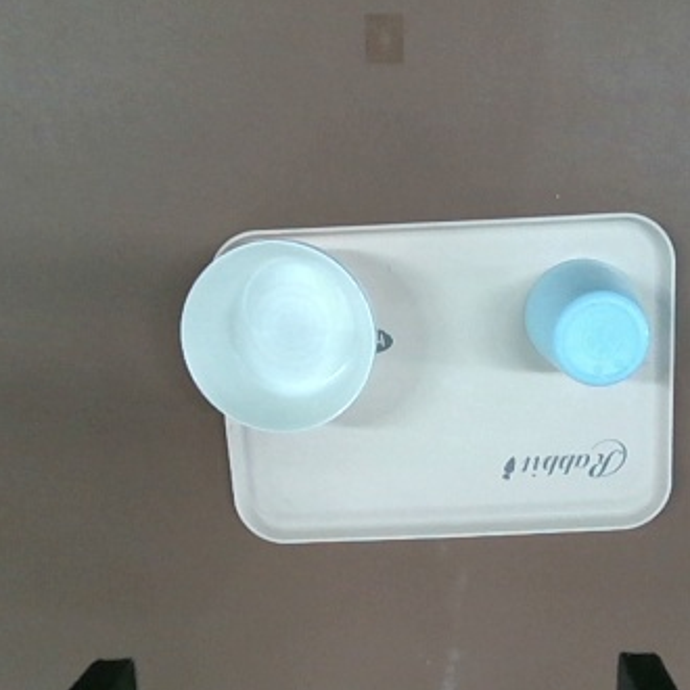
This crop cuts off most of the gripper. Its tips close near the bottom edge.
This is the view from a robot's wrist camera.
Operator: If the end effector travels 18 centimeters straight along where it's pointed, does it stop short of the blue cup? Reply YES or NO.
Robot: YES
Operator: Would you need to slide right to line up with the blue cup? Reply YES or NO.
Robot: YES
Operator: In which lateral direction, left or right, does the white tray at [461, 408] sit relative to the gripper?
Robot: Right
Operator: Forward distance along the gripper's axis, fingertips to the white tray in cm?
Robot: 40.1 centimeters
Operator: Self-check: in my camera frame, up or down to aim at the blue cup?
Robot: Up
